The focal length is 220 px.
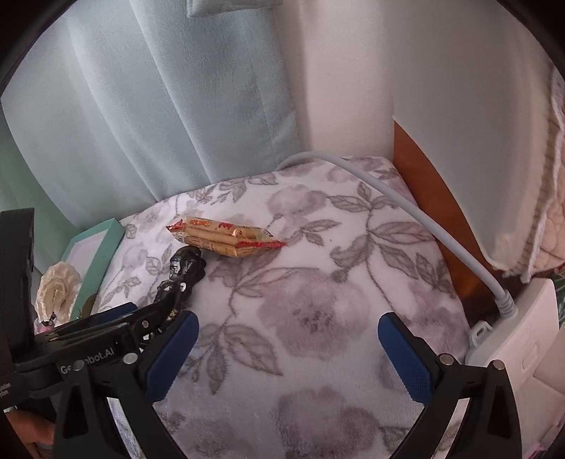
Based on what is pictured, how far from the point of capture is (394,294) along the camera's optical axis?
12.1cm

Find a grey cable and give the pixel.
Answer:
(423, 219)

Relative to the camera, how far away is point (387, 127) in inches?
8.74

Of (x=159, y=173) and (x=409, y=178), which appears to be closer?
(x=409, y=178)

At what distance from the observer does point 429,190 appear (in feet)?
0.561

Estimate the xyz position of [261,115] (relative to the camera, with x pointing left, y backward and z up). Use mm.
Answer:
(27, -202, 144)

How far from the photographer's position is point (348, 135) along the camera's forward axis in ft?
0.763

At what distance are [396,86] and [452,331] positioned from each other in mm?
255

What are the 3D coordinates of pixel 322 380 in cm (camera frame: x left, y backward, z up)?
(-2.0, -10.2, -7.1)

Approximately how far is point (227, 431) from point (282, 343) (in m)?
0.068

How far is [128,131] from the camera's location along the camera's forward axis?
191 millimetres

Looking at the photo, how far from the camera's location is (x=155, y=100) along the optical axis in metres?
0.167

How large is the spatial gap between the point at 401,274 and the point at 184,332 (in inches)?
5.08

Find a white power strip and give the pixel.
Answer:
(522, 335)

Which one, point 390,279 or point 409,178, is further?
point 409,178

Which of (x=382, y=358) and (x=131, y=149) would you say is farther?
(x=131, y=149)

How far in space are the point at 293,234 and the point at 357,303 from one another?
7.5 centimetres

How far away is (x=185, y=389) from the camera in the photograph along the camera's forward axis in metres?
0.112

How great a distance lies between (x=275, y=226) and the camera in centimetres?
18.2
